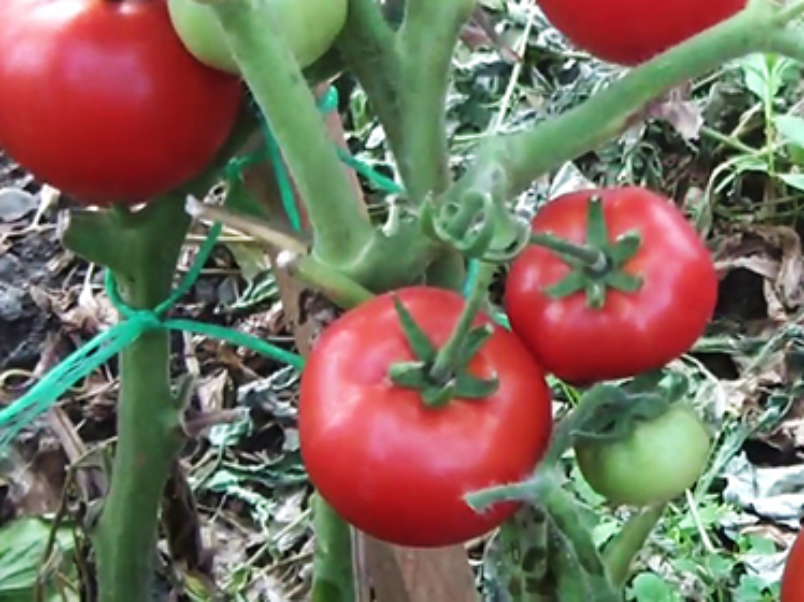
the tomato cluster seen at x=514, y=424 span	12.1 centimeters
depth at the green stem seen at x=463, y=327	58.9 centimeters
